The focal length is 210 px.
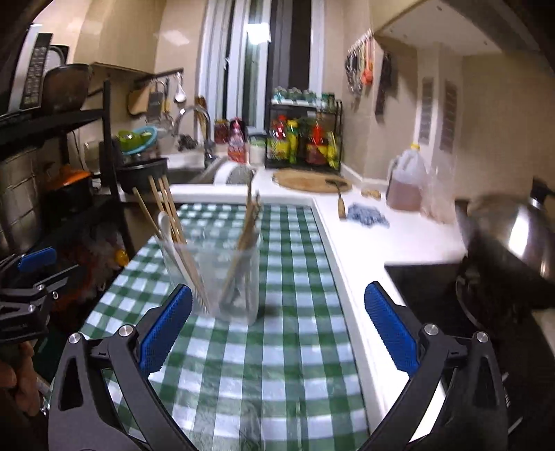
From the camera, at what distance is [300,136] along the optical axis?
1088 millimetres

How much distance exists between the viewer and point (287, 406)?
202 mm

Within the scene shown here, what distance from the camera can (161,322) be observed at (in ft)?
0.24

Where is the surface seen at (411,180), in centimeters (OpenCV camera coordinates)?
(46.6, -16.2, 62.2)

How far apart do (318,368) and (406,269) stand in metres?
0.27

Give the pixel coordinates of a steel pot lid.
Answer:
(513, 226)

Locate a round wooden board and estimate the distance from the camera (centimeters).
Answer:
[309, 180], 86.2 centimeters

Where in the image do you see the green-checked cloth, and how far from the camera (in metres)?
(278,364), 0.261 metres

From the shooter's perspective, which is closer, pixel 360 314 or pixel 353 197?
pixel 360 314

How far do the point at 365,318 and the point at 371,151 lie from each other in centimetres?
69.5

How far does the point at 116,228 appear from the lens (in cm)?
76.9

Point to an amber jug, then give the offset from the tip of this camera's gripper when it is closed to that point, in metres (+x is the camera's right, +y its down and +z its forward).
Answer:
[408,180], offset (0.452, -0.196, 0.496)

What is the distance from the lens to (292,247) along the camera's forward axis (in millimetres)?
543

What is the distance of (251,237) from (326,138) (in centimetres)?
97.7

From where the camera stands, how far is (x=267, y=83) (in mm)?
1106

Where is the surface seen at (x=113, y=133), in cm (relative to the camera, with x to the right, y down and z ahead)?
(-104.4, -59.9, 96.3)

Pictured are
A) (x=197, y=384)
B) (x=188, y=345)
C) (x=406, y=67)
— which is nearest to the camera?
(x=197, y=384)

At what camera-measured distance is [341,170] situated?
1.06 meters

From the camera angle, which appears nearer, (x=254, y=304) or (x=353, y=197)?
(x=254, y=304)

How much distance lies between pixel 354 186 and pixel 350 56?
698 mm

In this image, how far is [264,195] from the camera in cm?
74.5
